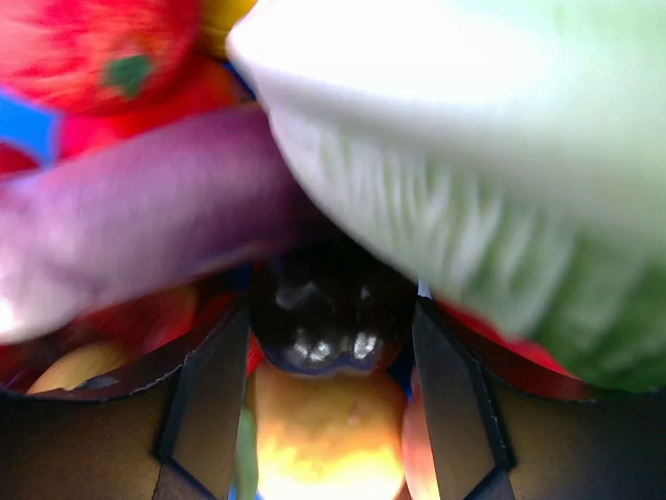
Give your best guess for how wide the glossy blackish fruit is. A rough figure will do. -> about 5 cm
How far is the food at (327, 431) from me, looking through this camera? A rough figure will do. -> about 16 cm
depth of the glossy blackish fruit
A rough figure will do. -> about 13 cm
